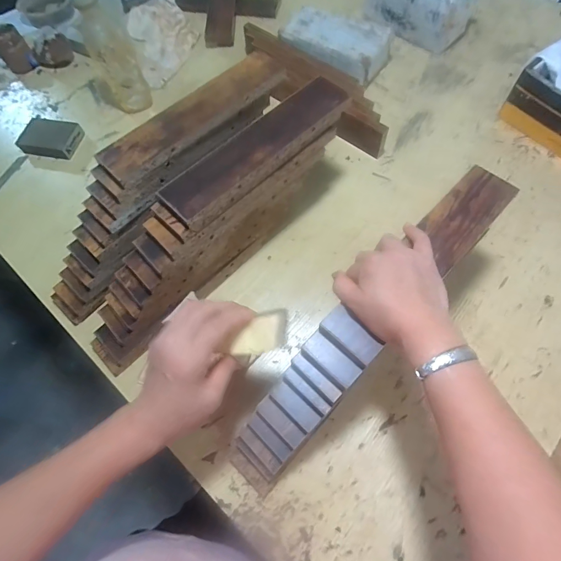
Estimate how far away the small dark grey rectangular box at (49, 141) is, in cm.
67.4
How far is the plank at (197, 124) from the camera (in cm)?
49.0
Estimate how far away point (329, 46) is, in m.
0.70
